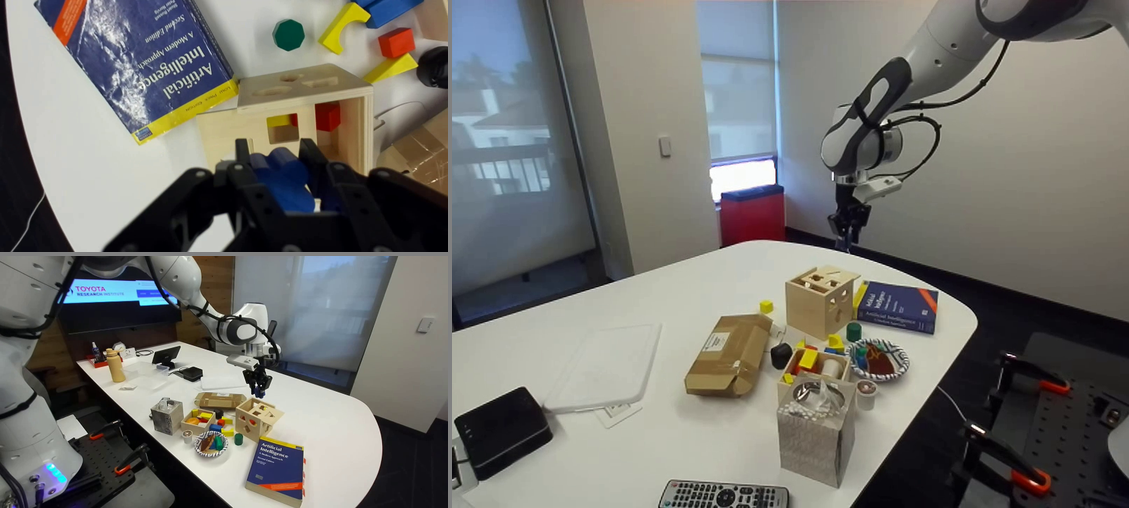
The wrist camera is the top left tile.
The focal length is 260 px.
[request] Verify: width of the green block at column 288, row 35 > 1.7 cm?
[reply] yep
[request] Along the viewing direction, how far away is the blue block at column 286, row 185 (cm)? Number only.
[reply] 15.3
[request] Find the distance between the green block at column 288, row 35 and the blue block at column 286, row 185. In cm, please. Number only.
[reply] 25.1
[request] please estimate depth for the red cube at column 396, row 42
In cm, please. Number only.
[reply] 34.9
